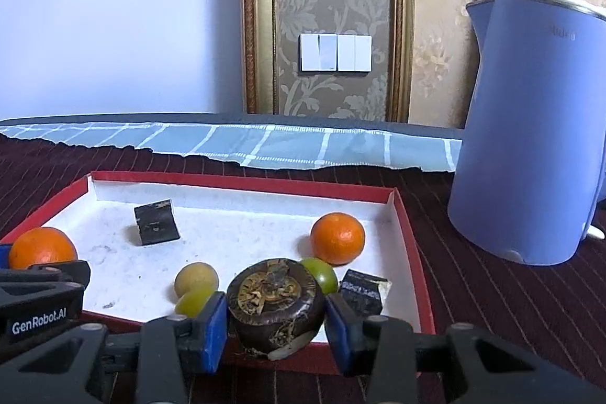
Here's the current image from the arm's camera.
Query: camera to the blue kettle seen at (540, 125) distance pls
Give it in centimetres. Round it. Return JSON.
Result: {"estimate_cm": 25}
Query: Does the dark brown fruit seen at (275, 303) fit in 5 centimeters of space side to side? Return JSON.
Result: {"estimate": true}
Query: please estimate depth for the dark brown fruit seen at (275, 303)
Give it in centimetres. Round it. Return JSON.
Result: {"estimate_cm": 13}
